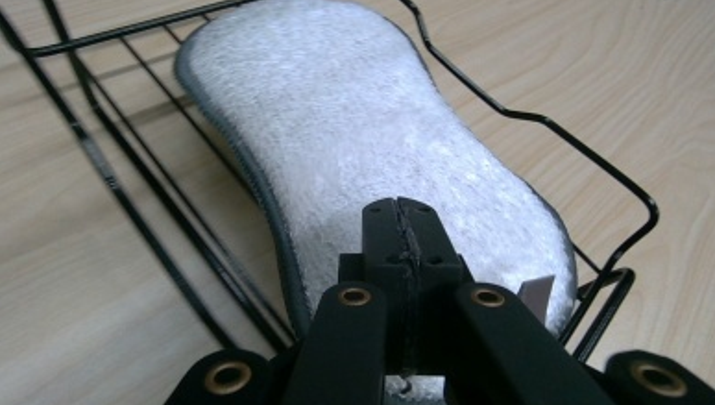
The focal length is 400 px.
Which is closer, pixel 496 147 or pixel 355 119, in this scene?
pixel 355 119

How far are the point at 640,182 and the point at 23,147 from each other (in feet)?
1.035

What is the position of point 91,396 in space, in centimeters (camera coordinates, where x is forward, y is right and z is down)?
(12.2, -8.2, 6.0)

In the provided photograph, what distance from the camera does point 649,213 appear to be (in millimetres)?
222

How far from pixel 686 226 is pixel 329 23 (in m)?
0.232

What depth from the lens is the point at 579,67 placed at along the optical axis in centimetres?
29.2

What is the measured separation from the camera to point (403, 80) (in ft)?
0.504

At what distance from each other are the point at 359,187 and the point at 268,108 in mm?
50

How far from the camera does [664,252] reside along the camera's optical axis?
0.216 metres

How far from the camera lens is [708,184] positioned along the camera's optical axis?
0.259 metres

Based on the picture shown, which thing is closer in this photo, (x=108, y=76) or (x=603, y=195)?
(x=108, y=76)

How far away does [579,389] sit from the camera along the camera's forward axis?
51 mm

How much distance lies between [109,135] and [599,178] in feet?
0.839

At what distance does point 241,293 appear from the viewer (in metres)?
0.149

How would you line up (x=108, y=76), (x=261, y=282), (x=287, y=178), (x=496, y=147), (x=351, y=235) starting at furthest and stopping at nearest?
(x=496, y=147) → (x=108, y=76) → (x=261, y=282) → (x=287, y=178) → (x=351, y=235)

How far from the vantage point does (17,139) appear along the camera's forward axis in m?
0.158

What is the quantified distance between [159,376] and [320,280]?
74 mm

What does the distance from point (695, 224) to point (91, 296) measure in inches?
12.15

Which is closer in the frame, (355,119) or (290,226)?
(290,226)

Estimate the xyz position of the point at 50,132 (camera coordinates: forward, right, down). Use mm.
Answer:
(163, -125, -29)

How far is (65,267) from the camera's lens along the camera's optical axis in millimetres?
139

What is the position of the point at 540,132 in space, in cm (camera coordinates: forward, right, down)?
(24.2, 11.1, -4.3)

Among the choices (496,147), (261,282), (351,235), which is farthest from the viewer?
(496,147)
